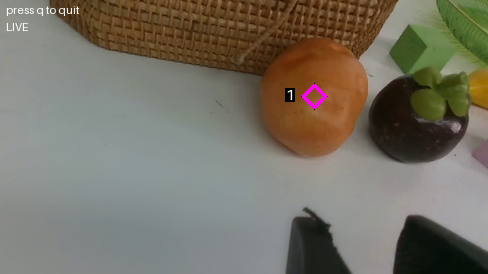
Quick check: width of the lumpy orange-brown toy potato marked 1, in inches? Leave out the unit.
2.6
